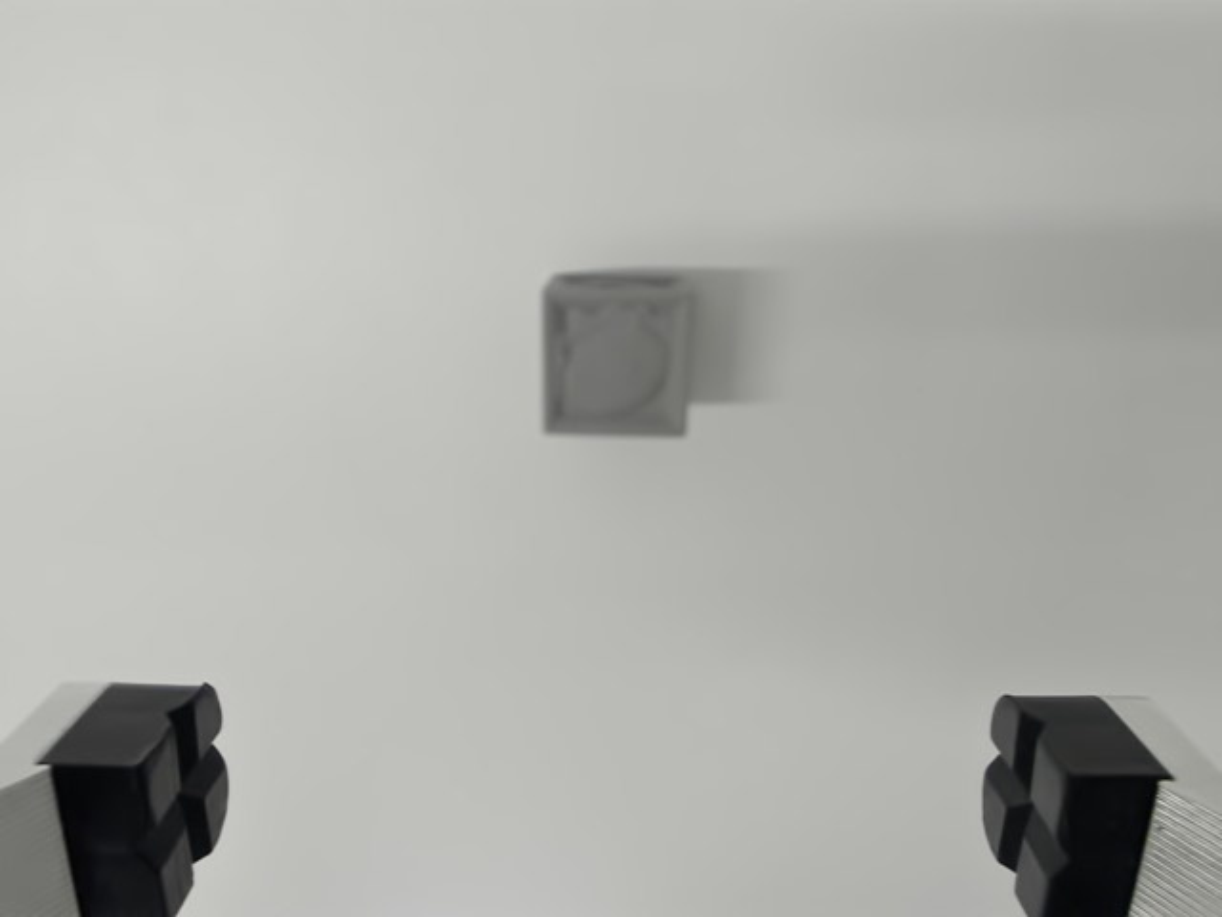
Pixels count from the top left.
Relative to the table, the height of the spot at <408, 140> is 0.0 inches.
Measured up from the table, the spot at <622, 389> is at 2.0 inches.
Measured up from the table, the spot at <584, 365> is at 2.0 inches.
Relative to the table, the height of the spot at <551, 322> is 2.0 inches.
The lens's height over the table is 15.6 inches.
